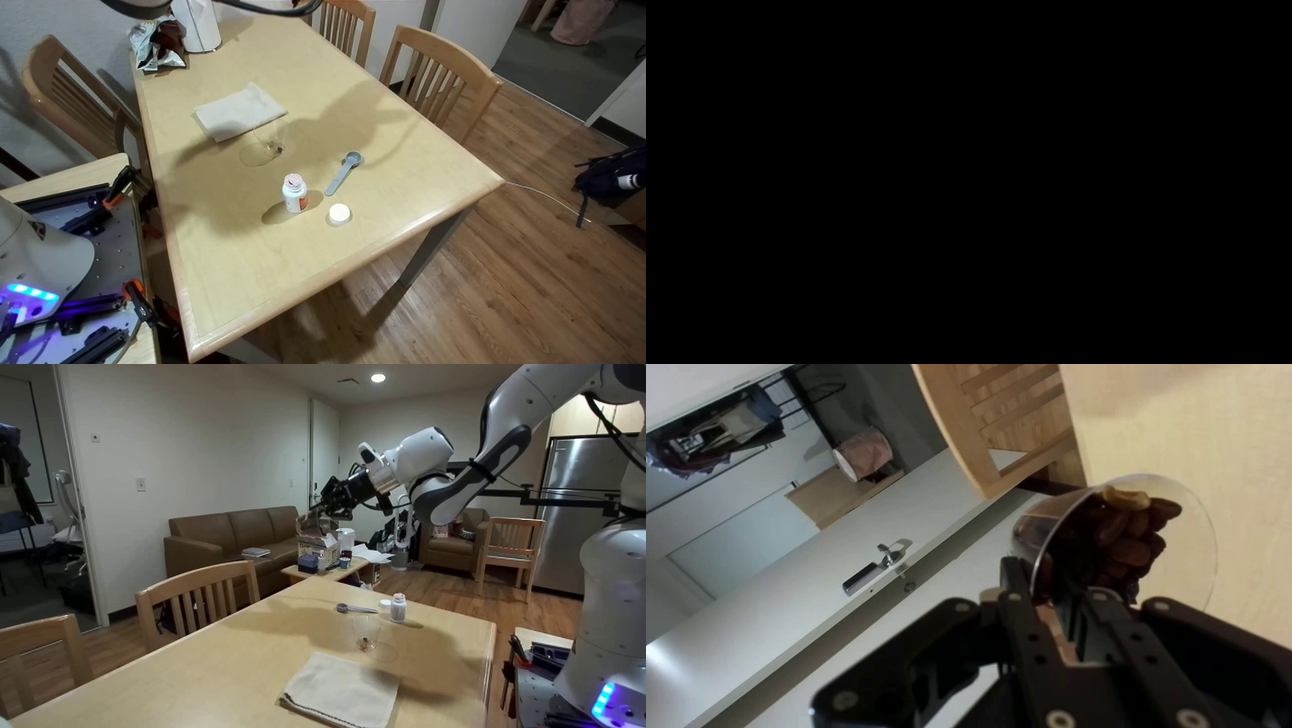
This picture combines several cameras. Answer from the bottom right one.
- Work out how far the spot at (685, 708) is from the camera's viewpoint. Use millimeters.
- The spot at (685, 708) is at a depth of 1405 mm.
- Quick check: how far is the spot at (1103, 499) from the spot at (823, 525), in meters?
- The real-world distance between the spot at (1103, 499) and the spot at (823, 525) is approximately 3.62 m.
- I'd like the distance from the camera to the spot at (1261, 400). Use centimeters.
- Seen from the camera, the spot at (1261, 400) lies at a depth of 38 cm.
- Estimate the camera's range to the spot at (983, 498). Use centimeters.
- The camera is separated from the spot at (983, 498) by 76 cm.
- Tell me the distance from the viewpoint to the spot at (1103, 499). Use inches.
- The estimated depth of the spot at (1103, 499) from the camera is 7 in.
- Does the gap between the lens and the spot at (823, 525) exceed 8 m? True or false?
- false
